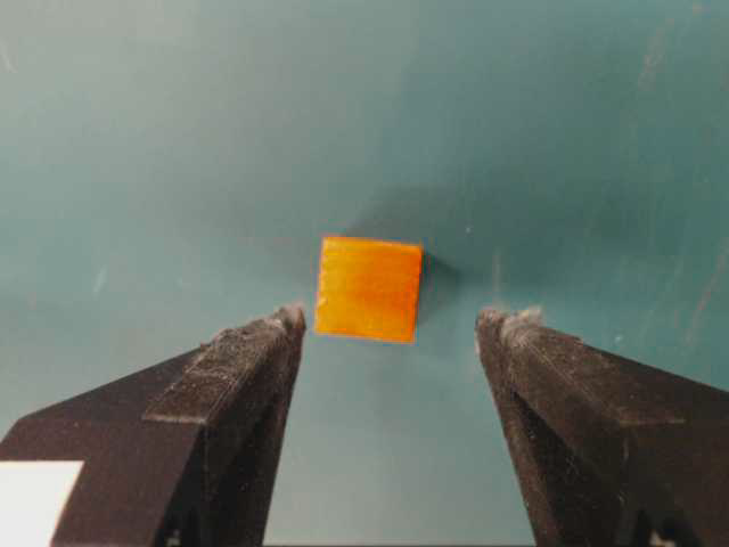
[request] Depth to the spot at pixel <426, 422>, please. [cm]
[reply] 20.5 centimetres, roughly.
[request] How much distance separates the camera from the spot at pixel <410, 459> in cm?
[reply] 20.6 centimetres from the camera.
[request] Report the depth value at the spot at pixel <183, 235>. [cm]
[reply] Around 20.6 centimetres.
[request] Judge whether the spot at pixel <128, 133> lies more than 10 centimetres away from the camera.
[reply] yes
